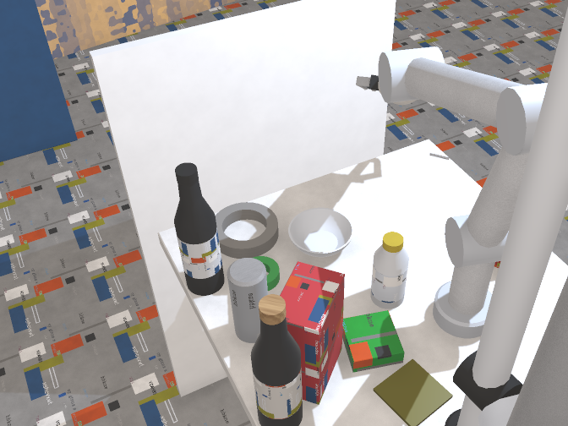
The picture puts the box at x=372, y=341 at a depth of 0.943 m.
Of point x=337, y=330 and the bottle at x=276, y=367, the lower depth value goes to the bottle at x=276, y=367.
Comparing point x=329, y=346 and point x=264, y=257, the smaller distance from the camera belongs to point x=329, y=346.
